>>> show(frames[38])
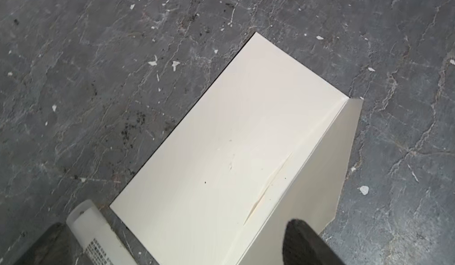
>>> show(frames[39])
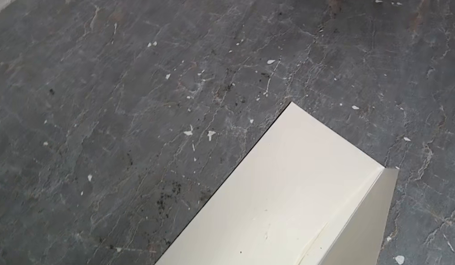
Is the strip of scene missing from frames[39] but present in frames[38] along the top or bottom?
Bottom.
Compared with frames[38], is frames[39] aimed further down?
No.
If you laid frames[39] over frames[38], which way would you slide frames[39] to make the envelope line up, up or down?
Up.
